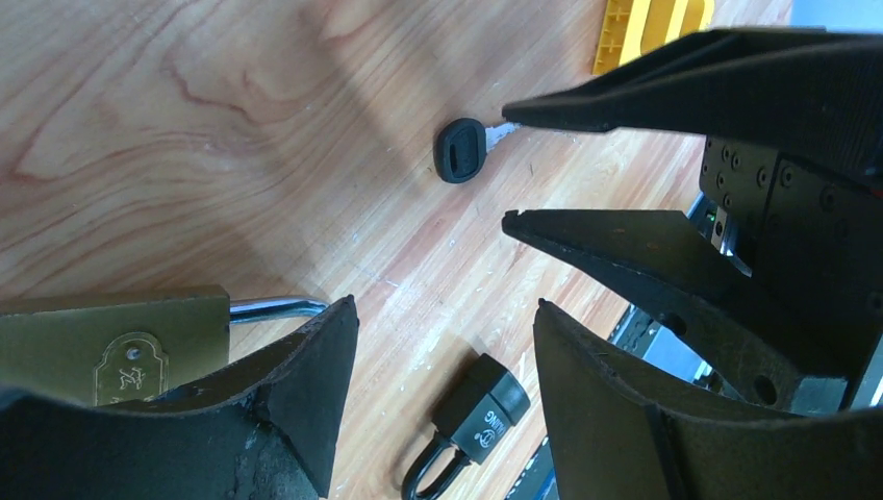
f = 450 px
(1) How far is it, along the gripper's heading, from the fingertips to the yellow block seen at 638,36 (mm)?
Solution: 169 millimetres
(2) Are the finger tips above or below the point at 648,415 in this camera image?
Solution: Above
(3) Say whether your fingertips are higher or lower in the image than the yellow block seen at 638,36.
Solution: Lower
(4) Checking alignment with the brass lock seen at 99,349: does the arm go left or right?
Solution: Left
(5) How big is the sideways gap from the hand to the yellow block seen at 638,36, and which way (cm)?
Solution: Right by 10.6 centimetres
